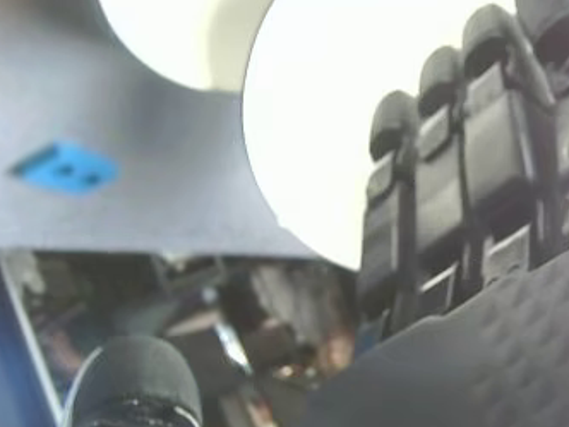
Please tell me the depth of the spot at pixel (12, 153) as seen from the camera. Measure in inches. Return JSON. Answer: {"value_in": 11.7}
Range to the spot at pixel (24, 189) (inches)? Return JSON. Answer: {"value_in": 13.0}
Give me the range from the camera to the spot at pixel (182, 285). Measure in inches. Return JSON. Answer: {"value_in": 64.3}
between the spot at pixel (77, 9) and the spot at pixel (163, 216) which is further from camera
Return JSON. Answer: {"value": "spot at pixel (163, 216)"}
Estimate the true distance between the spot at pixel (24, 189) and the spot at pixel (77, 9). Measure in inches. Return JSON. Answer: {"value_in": 5.2}
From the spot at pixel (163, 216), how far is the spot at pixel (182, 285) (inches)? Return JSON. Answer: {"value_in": 48.3}
